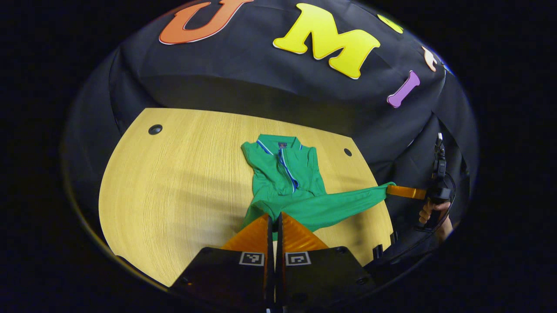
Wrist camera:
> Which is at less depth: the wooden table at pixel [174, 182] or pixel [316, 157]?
The wooden table at pixel [174, 182].
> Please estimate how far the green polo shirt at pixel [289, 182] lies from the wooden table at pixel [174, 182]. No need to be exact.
30 centimeters.
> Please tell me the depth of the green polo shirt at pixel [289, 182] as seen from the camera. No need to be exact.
36 centimeters.
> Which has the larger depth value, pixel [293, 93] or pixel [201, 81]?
Pixel [293, 93].
